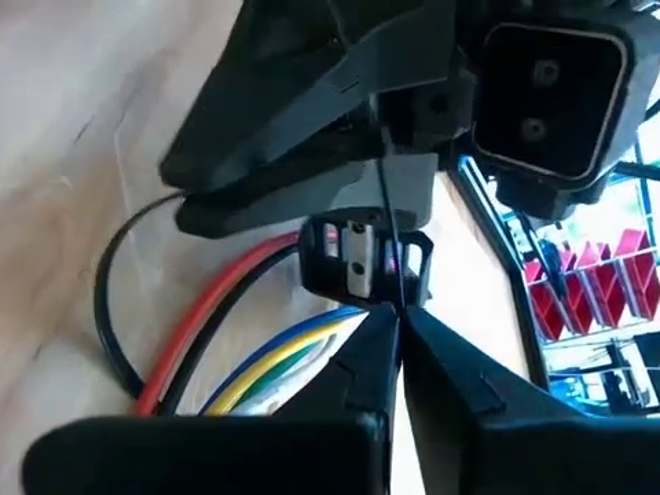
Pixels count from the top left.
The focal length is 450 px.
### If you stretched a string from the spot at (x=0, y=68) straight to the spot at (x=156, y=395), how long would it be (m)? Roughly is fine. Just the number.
0.10

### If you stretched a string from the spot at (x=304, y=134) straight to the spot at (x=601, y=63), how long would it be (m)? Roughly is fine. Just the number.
0.09

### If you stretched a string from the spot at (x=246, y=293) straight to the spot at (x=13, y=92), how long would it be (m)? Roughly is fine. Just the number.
0.10

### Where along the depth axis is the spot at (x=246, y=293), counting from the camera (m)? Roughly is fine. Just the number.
0.18

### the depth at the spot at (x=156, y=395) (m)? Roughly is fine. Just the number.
0.13

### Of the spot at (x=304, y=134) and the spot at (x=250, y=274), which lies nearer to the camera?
spot at (x=304, y=134)

